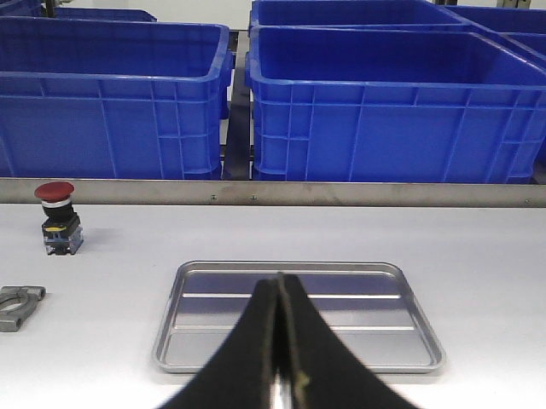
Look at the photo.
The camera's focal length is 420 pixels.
> Is the tray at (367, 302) positioned to the left or right of the gripper in this frame?
right
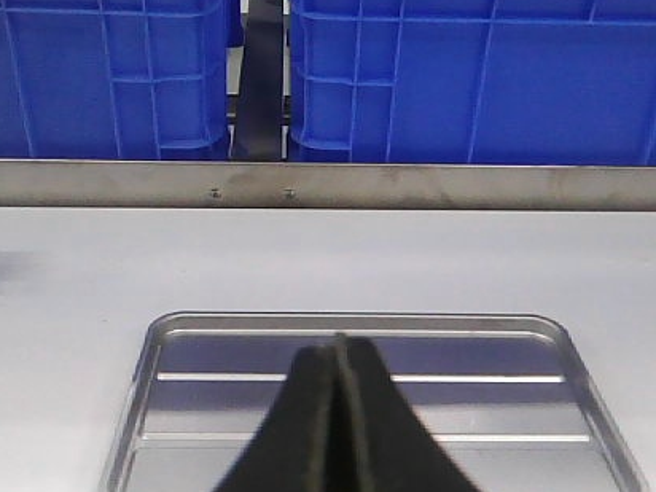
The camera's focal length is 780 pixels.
> Is the tray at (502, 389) positioned to the left or right of the gripper in this frame?
right
